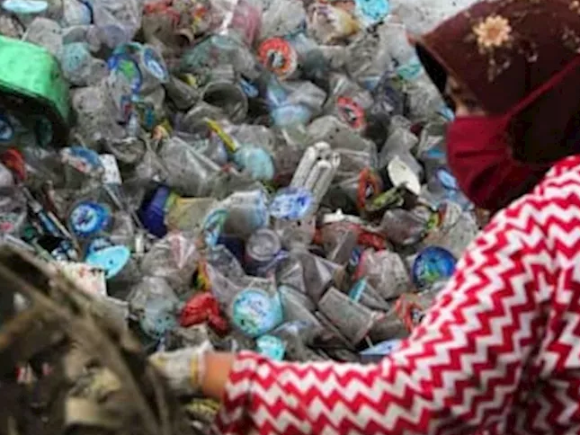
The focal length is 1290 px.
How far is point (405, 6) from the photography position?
4953 mm

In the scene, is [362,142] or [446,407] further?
[362,142]

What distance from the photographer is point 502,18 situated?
1.63 m

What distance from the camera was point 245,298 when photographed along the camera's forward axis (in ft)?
10.6

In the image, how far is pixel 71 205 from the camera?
344 cm

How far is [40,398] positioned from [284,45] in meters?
2.80

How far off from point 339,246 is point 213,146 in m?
0.49

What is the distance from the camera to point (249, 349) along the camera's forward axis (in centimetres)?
313

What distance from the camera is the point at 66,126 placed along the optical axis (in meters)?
3.50

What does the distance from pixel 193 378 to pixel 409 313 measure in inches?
74.6

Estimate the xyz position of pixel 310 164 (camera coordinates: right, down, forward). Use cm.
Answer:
(6, -16, 376)

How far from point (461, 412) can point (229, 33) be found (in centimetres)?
276

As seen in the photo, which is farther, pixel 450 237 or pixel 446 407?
pixel 450 237

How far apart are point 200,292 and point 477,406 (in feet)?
6.02

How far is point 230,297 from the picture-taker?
329cm

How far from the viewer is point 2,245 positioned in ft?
4.81

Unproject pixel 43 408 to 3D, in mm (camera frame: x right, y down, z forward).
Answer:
(-296, 230, 1539)

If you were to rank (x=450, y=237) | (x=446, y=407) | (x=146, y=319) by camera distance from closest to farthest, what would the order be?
(x=446, y=407), (x=146, y=319), (x=450, y=237)

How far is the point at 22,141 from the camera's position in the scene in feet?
11.4

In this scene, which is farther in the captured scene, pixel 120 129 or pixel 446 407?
pixel 120 129

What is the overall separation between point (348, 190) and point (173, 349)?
996 mm

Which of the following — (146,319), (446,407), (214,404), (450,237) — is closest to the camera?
(446,407)

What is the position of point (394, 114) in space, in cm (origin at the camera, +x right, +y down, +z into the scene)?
(35, -34, 431)
